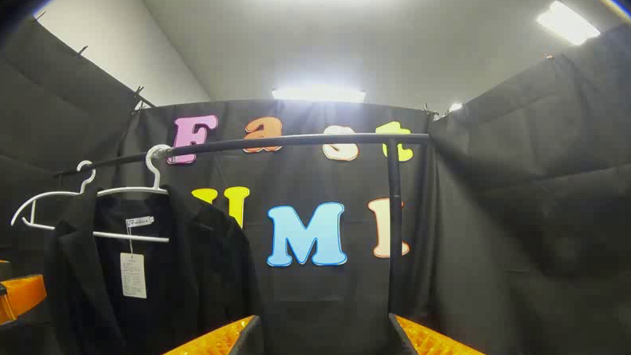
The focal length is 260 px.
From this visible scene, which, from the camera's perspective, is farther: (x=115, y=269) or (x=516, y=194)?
(x=516, y=194)

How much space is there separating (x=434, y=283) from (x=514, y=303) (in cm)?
39.5

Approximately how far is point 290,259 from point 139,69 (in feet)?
7.617

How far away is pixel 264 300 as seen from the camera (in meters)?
0.939

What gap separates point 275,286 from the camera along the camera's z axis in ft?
3.179

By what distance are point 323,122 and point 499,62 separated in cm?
245.5

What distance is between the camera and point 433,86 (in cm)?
273.8

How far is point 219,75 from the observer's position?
2645 mm

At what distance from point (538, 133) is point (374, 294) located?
3.237 ft

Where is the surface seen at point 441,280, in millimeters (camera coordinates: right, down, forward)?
(527, 471, 892)

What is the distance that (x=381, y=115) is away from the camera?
54.65 inches

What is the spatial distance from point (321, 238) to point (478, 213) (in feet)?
2.233

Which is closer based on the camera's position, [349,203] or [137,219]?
[137,219]

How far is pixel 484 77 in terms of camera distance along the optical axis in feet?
7.783

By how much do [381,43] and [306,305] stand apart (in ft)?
8.453

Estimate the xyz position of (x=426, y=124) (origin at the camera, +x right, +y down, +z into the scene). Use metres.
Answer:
(0.635, -0.369, 1.372)

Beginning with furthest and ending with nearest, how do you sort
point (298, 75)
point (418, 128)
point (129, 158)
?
1. point (298, 75)
2. point (418, 128)
3. point (129, 158)

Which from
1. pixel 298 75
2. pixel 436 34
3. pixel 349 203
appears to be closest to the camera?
pixel 349 203

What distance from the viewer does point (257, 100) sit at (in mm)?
1399

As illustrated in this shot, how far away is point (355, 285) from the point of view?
972 mm

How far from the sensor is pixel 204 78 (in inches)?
105.02

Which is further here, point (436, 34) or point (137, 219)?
point (436, 34)

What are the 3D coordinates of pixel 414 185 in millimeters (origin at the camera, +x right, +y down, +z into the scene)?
(482, 37, 1179)
